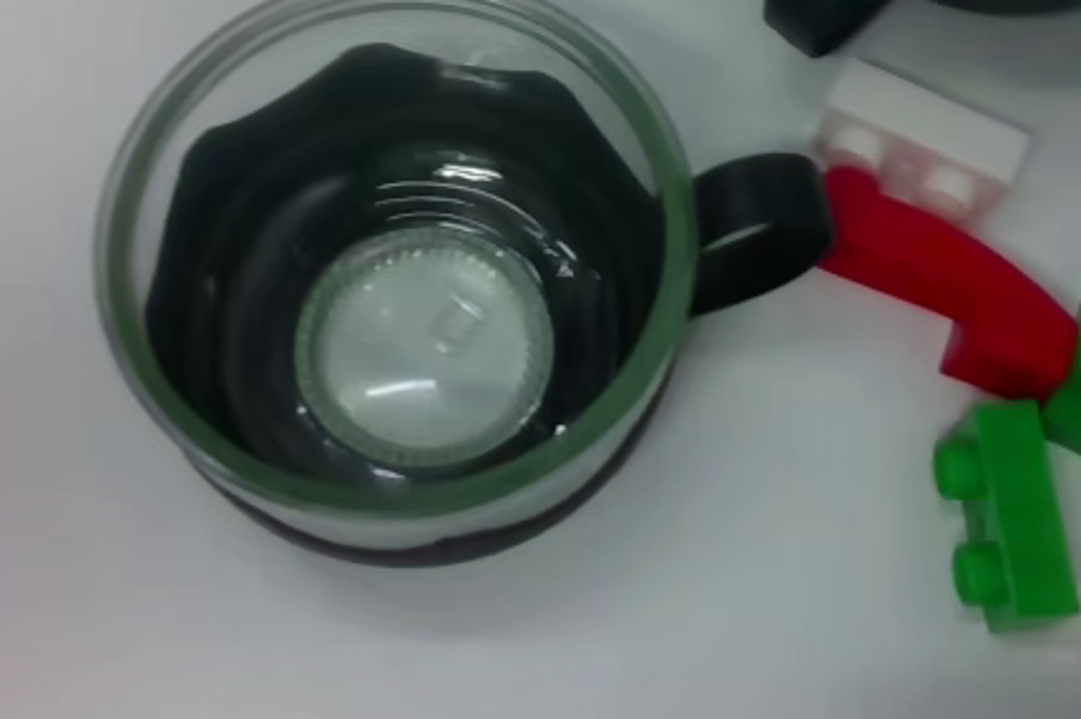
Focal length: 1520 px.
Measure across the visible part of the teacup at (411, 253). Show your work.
Real size ≈ 7.8 cm
Edge pixels: (200, 472), (609, 49)
Apparent size = sqrt((609 - 200)^2 + (472 - 49)^2) = 588 px
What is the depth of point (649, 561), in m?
0.231
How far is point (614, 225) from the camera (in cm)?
22.3
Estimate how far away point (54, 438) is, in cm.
23.3
